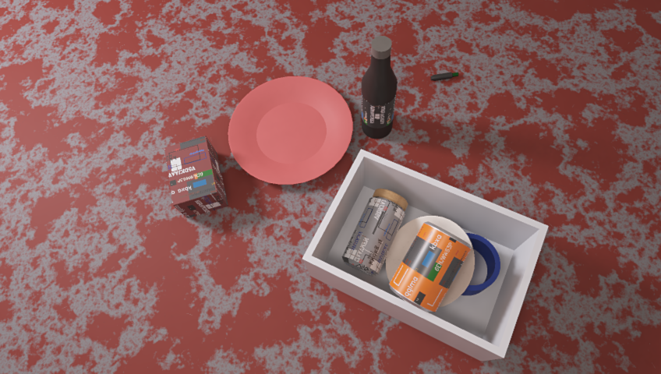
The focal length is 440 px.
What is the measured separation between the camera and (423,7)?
38.27 inches

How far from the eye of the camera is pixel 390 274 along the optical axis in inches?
28.05

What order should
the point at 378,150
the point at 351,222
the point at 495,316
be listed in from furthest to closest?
the point at 378,150, the point at 351,222, the point at 495,316

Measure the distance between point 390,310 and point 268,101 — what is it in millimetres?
477

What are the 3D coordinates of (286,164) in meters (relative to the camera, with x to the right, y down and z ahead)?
(-0.084, -0.042, 0.833)

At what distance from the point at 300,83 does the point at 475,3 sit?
43.5 cm

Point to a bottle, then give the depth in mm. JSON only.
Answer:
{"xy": [379, 91], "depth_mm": 713}

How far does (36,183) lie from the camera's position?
0.860 m

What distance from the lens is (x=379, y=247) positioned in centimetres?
68.5

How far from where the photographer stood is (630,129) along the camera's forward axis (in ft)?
2.686

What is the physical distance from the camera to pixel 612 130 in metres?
0.821

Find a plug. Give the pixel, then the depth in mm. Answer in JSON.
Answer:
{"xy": [443, 76], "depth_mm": 881}

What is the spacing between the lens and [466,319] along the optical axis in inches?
27.62

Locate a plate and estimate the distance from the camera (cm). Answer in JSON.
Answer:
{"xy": [290, 130], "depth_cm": 86.4}

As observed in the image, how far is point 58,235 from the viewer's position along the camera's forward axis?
81.2 centimetres

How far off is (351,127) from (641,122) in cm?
54.3

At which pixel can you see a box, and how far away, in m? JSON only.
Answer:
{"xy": [195, 177], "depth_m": 0.765}

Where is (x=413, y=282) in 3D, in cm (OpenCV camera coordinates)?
(11.2, 12.9, 59.1)

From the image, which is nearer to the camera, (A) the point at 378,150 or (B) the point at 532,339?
(B) the point at 532,339

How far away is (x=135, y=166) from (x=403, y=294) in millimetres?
582

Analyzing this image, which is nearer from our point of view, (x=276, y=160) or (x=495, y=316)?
(x=495, y=316)
